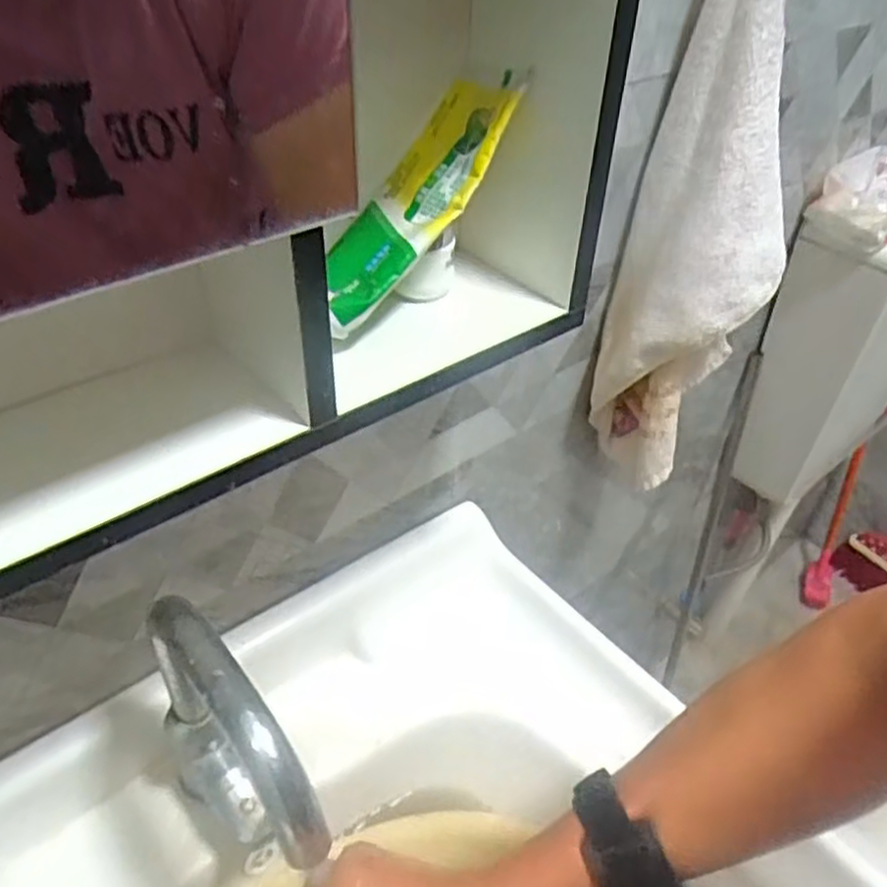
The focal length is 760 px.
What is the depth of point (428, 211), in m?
0.42
